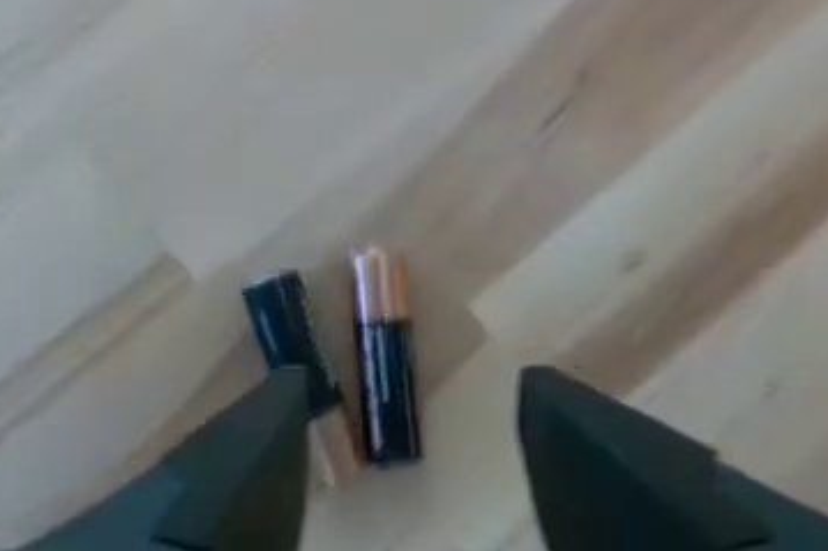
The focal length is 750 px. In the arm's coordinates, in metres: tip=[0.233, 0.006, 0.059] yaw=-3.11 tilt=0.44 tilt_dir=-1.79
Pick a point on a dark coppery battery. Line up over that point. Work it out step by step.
Dark coppery battery: at (381, 277)
Spot straight below the gripper: (372, 378)
Offset right in the image ~ 0.003 m
Offset up in the image ~ 0.023 m
Image right, in the arm's axes = (cos(yaw), sin(yaw)) = (cos(-3.11), sin(-3.11)) = (-1.000, -0.032)
Image up, in the arm's axes = (-sin(yaw), cos(yaw)) = (0.032, -1.000)
Move = offset right * image right + offset up * image up = 0.003 * (-1.000, -0.032) + 0.023 * (0.032, -1.000) = (-0.002, -0.023) m
New position = tip + move = (0.233, 0.006) + (-0.002, -0.023) = (0.231, -0.017) m
Distance to move = sqrt((-0.002)**2 + (-0.023)**2) = 0.023 m
Already lined up (within 0.02 m)? 0.023 >= 0.02, so no
